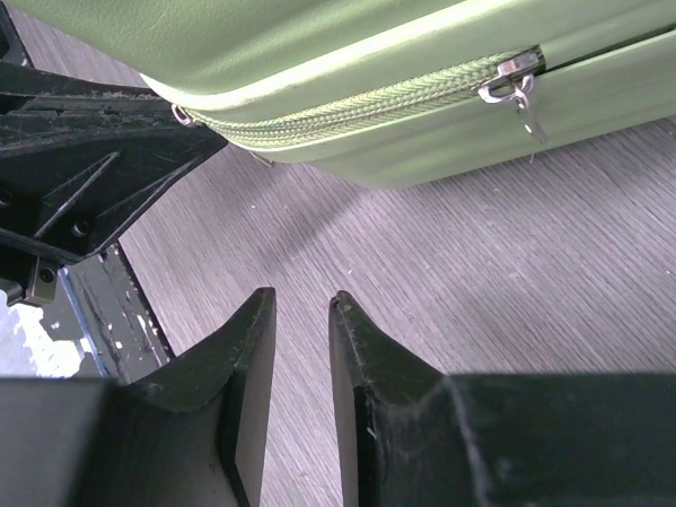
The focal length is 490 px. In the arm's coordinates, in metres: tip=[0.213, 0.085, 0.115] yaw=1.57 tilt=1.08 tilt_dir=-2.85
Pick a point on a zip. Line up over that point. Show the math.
Zip: at (495, 77)
Spot straight below the gripper: (406, 303)
Error right in the image ≈ 0.063 m
Error up in the image ≈ 0.046 m
Image right, in the arm's axes = (cos(yaw), sin(yaw)) = (cos(1.57), sin(1.57)) = (0.001, 1.000)
Image up, in the arm's axes = (-sin(yaw), cos(yaw)) = (-1.000, 0.001)
Move = error right × image right + error up × image up = 0.063 × (0.001, 1.000) + 0.046 × (-1.000, 0.001) = (-0.046, 0.063) m
Goal = tip + move = (0.213, 0.085) + (-0.046, 0.063) = (0.167, 0.148) m
Distance to move = √((-0.046)² + 0.063²) = 0.078 m
Lined up to begin with (within 0.02 m)? 0.078 ≥ 0.02, so no
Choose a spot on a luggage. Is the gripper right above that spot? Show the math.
Luggage: at (400, 75)
Spot straight below the gripper: (406, 303)
Error right in the image ≈ 0.044 m
Error up in the image ≈ 0.049 m
Image right, in the arm's axes = (cos(yaw), sin(yaw)) = (cos(1.57), sin(1.57)) = (0.001, 1.000)
Image up, in the arm's axes = (-sin(yaw), cos(yaw)) = (-1.000, 0.001)
Move = error right × image right + error up × image up = 0.044 × (0.001, 1.000) + 0.049 × (-1.000, 0.001) = (-0.049, 0.044) m
Goal = tip + move = (0.213, 0.085) + (-0.049, 0.044) = (0.164, 0.129) m
Distance to move = √((-0.049)² + 0.044²) = 0.066 m
Lined up (within 0.02 m)? 0.066 ≥ 0.02, so no
